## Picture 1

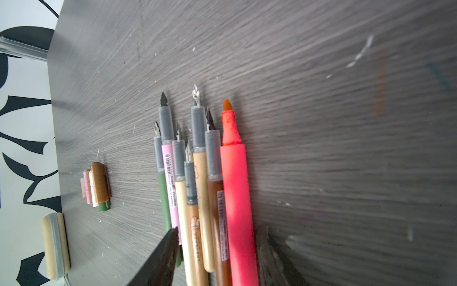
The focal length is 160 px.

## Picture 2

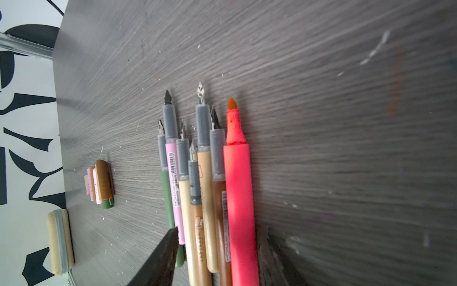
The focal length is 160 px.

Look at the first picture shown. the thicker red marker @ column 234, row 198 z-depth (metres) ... 0.091
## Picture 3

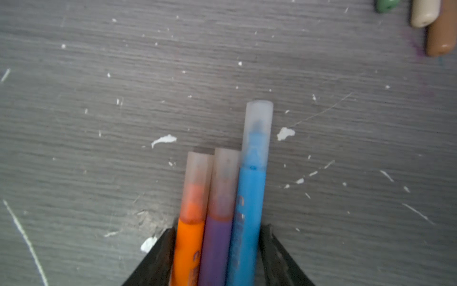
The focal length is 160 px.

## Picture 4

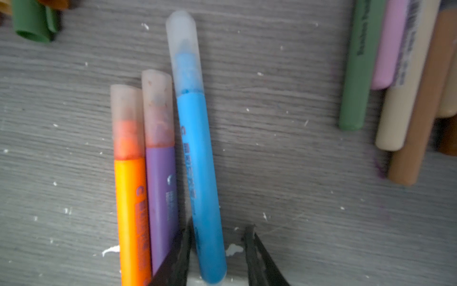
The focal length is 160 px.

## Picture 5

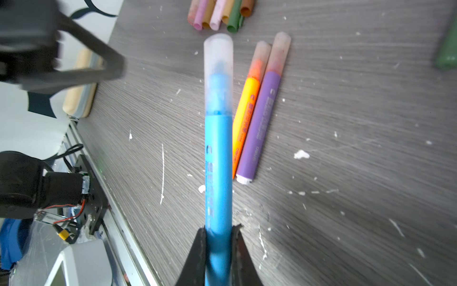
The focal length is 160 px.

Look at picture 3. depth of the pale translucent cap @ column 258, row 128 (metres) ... 0.090
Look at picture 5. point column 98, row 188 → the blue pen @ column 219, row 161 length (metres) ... 0.333
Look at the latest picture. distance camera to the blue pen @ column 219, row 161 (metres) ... 0.078
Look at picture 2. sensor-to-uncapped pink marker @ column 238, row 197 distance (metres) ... 0.089
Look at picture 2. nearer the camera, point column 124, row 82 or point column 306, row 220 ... point column 306, row 220
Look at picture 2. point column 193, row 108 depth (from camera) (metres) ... 0.128
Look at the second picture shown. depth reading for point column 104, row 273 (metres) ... 0.303
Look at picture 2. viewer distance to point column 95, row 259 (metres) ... 0.339
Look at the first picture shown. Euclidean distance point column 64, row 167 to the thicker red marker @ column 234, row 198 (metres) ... 0.602
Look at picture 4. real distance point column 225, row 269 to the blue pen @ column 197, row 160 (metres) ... 0.058
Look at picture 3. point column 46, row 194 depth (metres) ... 0.102
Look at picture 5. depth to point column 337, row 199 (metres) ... 0.113
